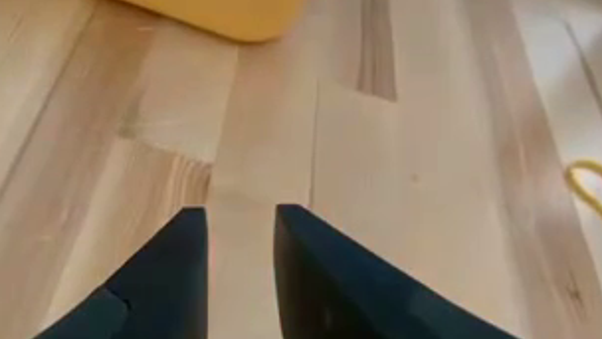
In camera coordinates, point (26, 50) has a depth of 28.4 cm.
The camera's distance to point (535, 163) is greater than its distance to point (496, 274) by 6.2 cm.
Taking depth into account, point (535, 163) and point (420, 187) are 7.8 cm apart.
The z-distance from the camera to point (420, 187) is 31.5 cm.
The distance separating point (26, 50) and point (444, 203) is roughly 20.8 cm.
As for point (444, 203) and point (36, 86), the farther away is point (444, 203).
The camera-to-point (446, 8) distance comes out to 44.1 cm.
